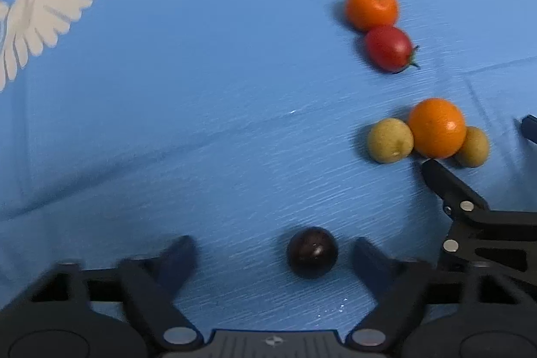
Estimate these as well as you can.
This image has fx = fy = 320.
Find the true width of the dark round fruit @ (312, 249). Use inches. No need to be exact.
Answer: 1
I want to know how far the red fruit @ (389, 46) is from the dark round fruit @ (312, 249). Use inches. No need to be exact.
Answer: 5
